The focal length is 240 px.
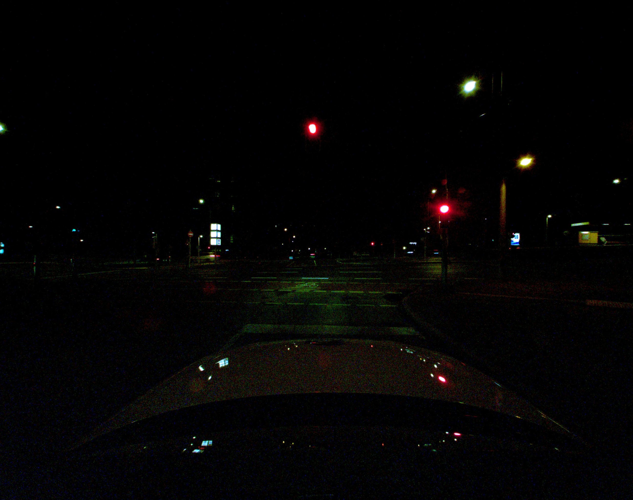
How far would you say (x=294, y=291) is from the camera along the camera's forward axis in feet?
29.5

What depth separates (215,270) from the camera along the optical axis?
68.6 feet

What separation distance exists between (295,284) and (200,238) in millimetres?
57690

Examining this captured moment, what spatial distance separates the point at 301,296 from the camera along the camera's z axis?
810cm

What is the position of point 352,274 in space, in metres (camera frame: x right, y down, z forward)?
(2.06, 1.67, 15.56)

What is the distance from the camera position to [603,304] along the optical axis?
577 cm

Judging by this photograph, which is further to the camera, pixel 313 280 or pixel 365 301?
pixel 313 280

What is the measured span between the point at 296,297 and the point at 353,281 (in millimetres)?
4674

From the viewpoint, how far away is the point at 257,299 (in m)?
7.57

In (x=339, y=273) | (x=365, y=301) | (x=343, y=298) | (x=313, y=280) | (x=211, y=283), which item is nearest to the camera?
(x=365, y=301)

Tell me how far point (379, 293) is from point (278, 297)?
3.69 metres

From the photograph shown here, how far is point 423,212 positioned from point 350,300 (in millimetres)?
47034

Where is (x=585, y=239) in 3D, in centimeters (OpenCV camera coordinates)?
(3551, -115, 3177)

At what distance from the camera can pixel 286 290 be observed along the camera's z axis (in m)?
9.19

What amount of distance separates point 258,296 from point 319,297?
2.10 metres

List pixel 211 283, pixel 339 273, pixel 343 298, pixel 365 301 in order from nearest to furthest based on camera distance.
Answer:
pixel 365 301
pixel 343 298
pixel 211 283
pixel 339 273

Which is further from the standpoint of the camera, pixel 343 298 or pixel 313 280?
pixel 313 280

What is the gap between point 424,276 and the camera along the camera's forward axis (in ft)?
45.1

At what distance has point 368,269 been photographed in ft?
59.6

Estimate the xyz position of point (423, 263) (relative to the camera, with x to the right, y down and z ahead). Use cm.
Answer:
(983, 136, 2265)

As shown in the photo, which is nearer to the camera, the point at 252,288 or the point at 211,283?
the point at 252,288

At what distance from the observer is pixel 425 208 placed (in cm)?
4820

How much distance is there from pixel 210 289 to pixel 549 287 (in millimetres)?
12416
